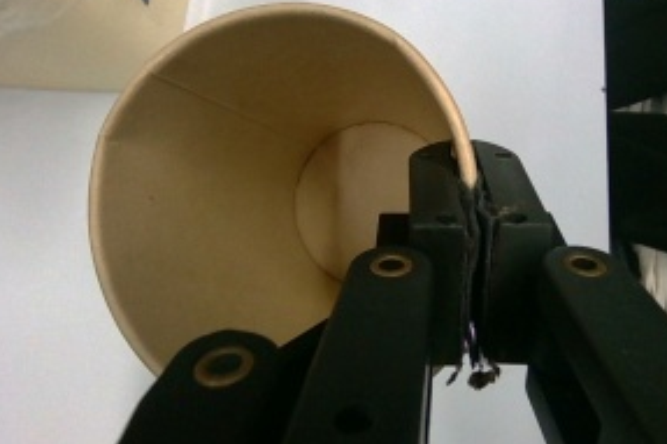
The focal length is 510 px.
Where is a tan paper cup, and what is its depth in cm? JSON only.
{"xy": [268, 122], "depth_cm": 17.4}
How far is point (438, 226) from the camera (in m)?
0.079
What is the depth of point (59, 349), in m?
0.261
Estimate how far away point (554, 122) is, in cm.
28.2
